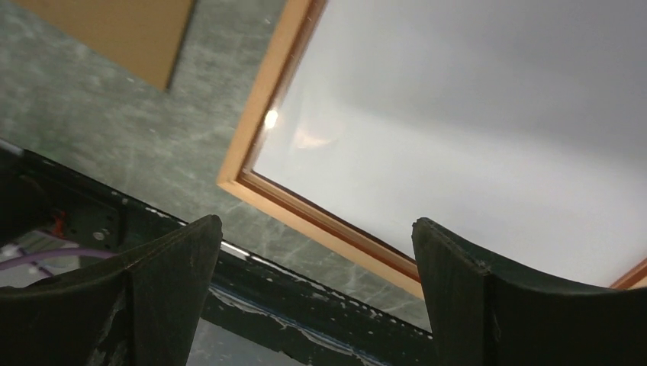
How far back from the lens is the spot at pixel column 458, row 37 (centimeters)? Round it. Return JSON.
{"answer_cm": 22}

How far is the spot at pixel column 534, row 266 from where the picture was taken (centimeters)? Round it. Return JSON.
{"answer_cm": 28}

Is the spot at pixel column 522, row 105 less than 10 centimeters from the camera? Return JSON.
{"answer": false}

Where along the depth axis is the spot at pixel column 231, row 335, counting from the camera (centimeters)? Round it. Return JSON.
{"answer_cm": 38}

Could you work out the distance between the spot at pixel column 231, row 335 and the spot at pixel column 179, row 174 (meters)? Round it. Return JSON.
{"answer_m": 0.20}

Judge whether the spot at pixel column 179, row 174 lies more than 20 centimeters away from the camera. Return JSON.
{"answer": true}

